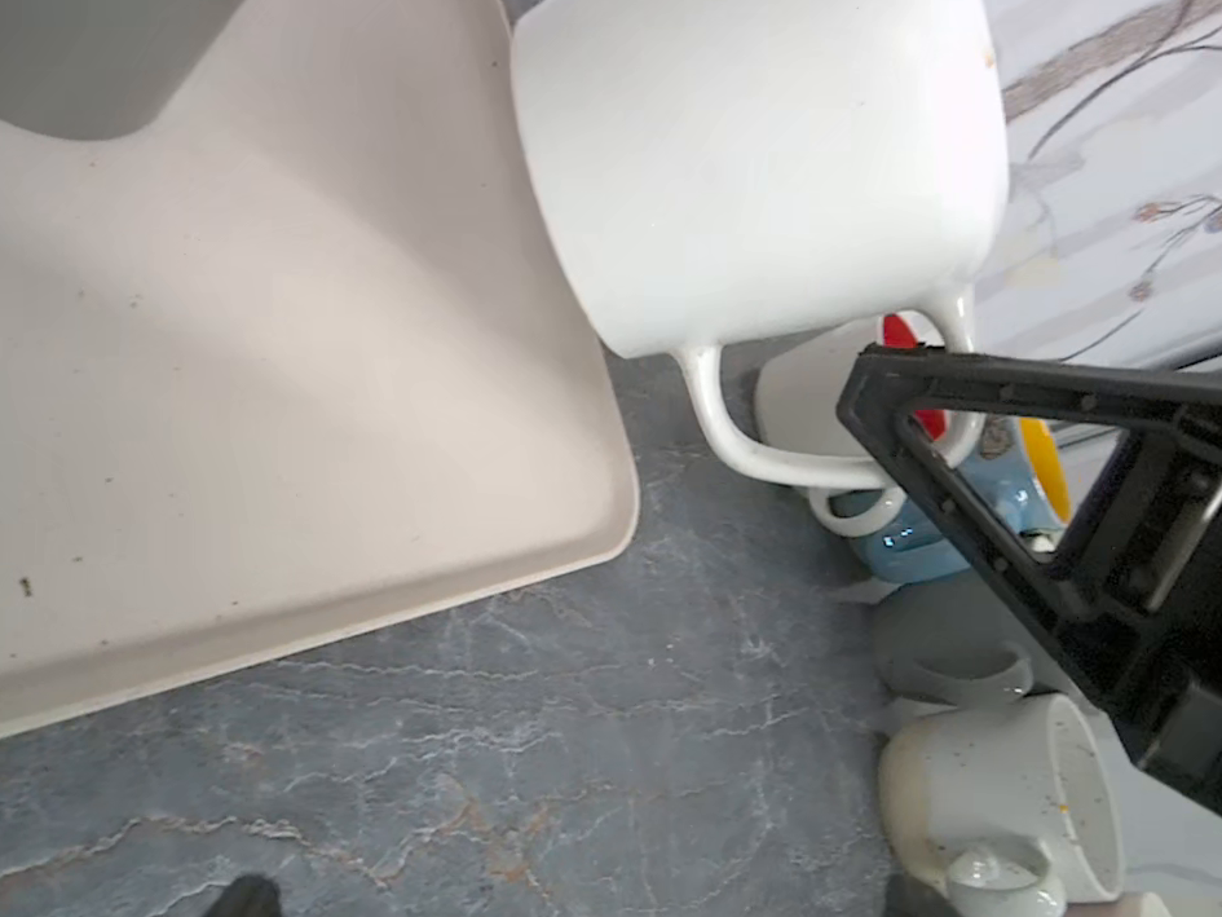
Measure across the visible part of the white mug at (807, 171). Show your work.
Physical span: about 9.4 cm
Edge pixels: (554, 244), (1002, 116)
Span in the image = sqrt((1002 - 554)^2 + (244 - 116)^2) = 466 px
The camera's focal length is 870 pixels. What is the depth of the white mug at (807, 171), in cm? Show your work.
Depth = focal length * physical span / span in the image = 870 * 9.4 / 466 = 17.5 cm
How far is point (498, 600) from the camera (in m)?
0.303
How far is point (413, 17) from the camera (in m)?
0.366
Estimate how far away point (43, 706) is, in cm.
18.8
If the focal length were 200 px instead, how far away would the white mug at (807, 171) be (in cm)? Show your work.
Depth = focal length * physical span / span in the image = 200 * 9.4 / 466 = 4.0 cm
